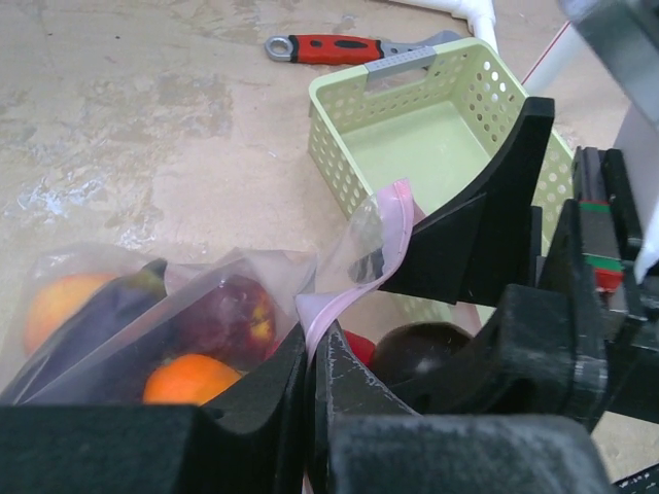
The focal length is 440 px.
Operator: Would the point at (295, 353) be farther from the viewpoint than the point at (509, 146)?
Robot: nope
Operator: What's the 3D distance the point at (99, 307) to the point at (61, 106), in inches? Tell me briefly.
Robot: Estimated: 10.7 inches.
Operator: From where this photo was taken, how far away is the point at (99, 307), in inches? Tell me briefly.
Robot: Somewhere near 9.8 inches.
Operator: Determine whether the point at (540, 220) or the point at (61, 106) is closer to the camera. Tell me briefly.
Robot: the point at (540, 220)
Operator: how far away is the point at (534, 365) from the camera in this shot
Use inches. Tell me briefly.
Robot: Around 3.0 inches.
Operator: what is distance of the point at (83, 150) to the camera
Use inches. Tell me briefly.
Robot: 16.1 inches.
